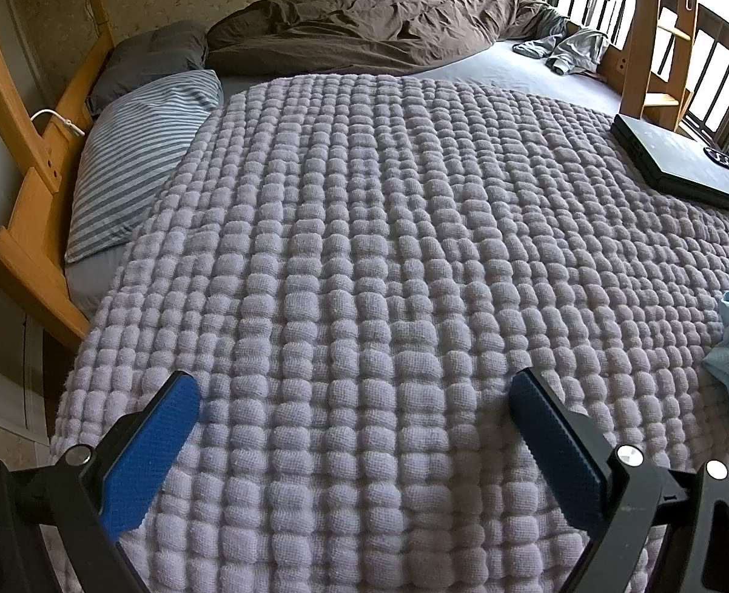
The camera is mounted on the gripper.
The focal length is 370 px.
The z-distance from the camera to pixel x=353, y=57 is 0.96 m.
From the viewpoint of this photo, the striped pillow at x=144, y=153 is 0.59 m away.
The range from the camera to the brown duvet at x=374, y=25 is 1.11 m.
From the lens, the lilac knobbly blanket at x=385, y=245 is about 0.14 m away.
Going straight from pixel x=353, y=57 to the brown duvet at x=374, y=25 covers 0.33 m.
